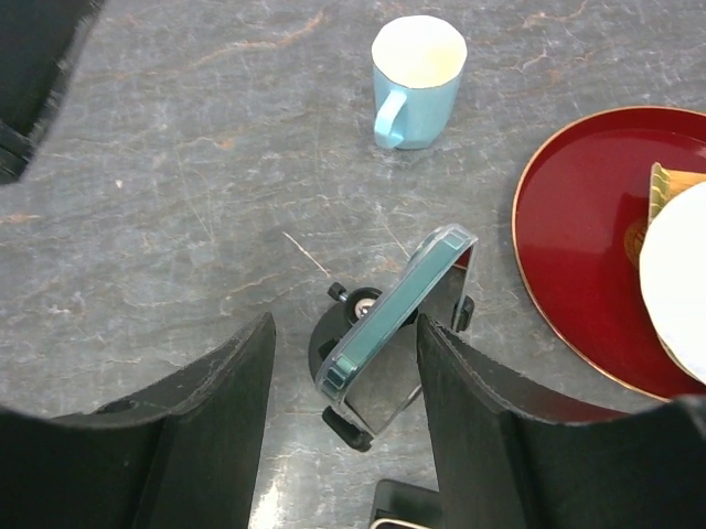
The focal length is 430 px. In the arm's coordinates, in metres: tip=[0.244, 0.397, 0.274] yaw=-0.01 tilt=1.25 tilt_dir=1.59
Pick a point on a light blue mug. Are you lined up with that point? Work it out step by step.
Light blue mug: pixel (420, 52)
Where the gripper would land if lowered straight down: (370, 395)
Error right in the image: about 0.055 m
Error up in the image: about 0.282 m
Image right, in the arm's axes = (cos(yaw), sin(yaw)) = (cos(-0.01), sin(-0.01)) = (1.000, -0.010)
Image up, in the arm's axes = (-sin(yaw), cos(yaw)) = (0.010, 1.000)
Move = error right * image right + error up * image up = 0.055 * (1.000, -0.010) + 0.282 * (0.010, 1.000) = (0.058, 0.281) m
New position = tip + move = (0.244, 0.397) + (0.058, 0.281) = (0.302, 0.678) m
Distance to move = sqrt(0.058^2 + 0.281^2) = 0.287 m
Lined up (within 0.02 m)? 0.287 >= 0.02, so no
